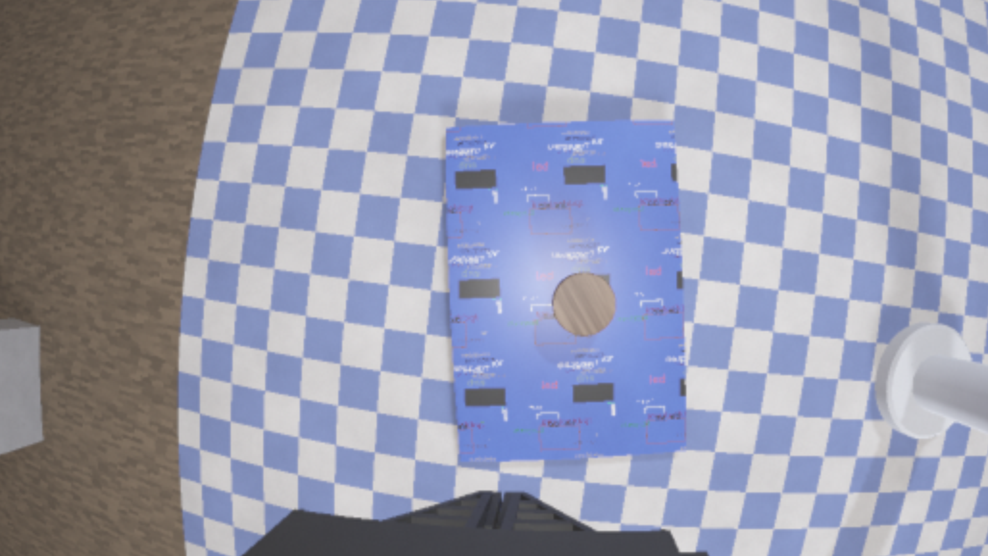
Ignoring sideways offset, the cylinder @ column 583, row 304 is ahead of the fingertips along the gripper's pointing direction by 19.1 cm.
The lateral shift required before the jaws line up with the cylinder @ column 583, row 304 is 3.0 cm to the right.
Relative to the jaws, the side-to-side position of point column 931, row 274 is 31.0 cm to the right.
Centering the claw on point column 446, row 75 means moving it 6.3 cm to the left and 20.3 cm up.
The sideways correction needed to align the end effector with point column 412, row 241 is 8.3 cm to the left.
